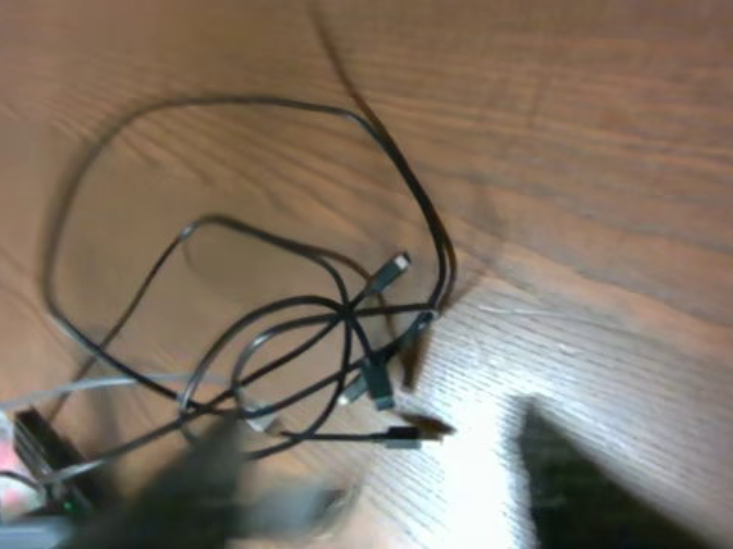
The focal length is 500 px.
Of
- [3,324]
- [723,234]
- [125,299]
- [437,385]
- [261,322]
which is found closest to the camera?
[723,234]

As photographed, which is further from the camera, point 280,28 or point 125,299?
point 125,299

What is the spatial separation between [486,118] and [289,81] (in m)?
0.15

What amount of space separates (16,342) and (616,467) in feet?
2.52

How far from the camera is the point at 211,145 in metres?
0.40

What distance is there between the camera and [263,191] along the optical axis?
36.7 cm

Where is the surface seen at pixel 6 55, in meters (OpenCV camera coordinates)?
(-0.461, -0.281, 0.626)

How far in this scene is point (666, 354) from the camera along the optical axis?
22.1 cm

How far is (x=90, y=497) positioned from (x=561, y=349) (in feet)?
1.82

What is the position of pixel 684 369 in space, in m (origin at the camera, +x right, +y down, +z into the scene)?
(0.141, 0.042, 0.217)

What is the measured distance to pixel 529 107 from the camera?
0.25 metres

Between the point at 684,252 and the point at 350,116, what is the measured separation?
0.20 m

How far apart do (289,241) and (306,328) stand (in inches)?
2.49

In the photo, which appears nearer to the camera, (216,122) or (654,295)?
(654,295)

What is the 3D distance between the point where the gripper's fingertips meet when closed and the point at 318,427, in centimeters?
27.4

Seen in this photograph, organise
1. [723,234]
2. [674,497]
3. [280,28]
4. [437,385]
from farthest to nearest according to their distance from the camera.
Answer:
[280,28] > [437,385] > [674,497] > [723,234]

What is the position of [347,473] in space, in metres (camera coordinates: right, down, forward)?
(-0.013, 0.138, 0.343)

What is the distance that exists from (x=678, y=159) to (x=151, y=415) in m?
0.49

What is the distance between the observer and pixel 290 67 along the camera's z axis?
1.112ft

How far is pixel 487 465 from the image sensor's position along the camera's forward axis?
0.28 m

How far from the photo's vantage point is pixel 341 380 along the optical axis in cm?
33.7

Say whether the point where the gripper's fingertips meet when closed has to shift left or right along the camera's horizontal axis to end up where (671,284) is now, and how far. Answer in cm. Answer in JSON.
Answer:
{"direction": "right", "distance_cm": 13.5}

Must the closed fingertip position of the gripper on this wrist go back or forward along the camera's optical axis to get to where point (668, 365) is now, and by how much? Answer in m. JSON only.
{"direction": "forward", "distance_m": 0.126}

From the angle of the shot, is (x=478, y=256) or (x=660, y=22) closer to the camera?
(x=660, y=22)

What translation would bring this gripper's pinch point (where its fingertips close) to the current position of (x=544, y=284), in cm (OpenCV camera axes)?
(9.0, -2.9, 15.6)

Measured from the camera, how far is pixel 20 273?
0.66 meters

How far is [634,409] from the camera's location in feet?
0.76
